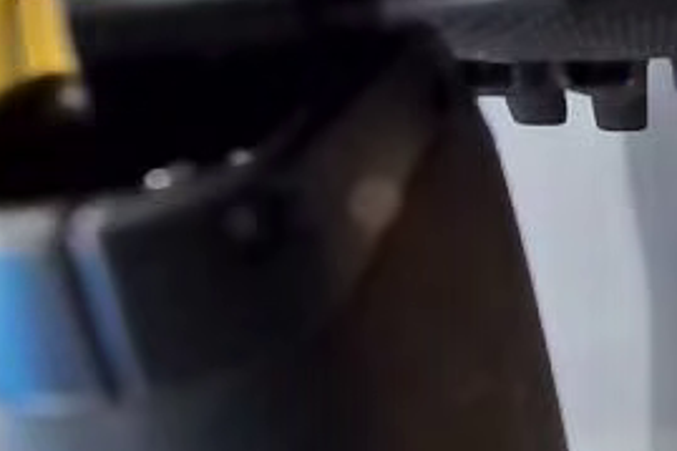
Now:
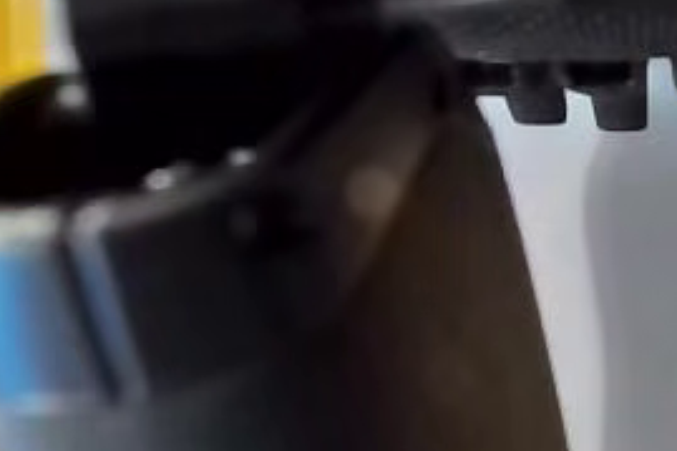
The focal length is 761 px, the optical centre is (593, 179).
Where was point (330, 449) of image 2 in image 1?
on the gripper
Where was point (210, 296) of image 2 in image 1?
on the gripper
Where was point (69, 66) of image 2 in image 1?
on the gripper
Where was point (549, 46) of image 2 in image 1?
on the gripper
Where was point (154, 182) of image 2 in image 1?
on the gripper
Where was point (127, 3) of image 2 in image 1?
on the gripper
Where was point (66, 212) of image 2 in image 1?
on the gripper
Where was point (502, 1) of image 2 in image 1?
on the gripper
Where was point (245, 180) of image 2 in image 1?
on the gripper
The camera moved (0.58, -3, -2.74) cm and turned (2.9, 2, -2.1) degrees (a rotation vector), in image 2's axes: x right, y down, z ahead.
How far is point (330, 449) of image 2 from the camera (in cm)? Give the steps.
Match in image 1: it moves with the camera, so can't triangulate
Depth ≈ 4.4 cm
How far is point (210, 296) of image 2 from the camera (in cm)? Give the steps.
Match in image 1: it moves with the camera, so can't triangulate
Depth ≈ 4.0 cm
